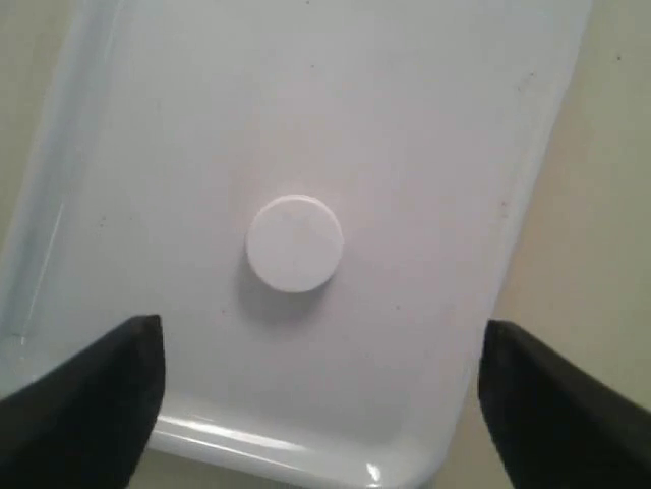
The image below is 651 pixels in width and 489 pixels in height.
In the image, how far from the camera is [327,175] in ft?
0.684

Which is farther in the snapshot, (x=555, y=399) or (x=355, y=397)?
(x=355, y=397)

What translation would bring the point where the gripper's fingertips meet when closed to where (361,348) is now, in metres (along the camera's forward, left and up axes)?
(0.094, -0.015, -0.023)

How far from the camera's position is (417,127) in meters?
0.210

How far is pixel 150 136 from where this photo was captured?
20.3cm

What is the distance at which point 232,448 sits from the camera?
0.694 feet

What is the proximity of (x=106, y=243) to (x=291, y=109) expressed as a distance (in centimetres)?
9.3

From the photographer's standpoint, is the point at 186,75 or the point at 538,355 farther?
the point at 186,75

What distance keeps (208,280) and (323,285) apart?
4.8 centimetres

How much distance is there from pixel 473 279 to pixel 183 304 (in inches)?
4.84

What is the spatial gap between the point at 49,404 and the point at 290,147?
14.5cm

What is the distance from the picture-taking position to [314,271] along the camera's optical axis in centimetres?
20.1

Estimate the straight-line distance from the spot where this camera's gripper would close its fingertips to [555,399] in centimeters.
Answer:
5.0

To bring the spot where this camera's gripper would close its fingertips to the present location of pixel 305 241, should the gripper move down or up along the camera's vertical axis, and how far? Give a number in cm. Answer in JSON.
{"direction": "up", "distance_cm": 2.4}

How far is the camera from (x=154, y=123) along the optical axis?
20.2 cm

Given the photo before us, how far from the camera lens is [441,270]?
8.46 inches

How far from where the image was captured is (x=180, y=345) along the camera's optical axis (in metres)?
0.208

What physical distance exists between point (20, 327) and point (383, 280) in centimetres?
14.8

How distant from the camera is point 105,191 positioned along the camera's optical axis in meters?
0.202

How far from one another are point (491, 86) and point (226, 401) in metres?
0.173

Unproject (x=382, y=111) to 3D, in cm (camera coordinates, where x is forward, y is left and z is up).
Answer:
(20.9, -2.5, 4.6)

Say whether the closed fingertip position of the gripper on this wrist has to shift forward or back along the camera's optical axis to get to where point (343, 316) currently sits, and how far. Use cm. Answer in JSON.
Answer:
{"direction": "forward", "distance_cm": 9.3}

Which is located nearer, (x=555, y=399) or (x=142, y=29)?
(x=555, y=399)

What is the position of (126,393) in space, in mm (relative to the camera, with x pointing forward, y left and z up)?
(99, 39, -34)

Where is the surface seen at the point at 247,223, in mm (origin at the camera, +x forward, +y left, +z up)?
(207, 31, -1)
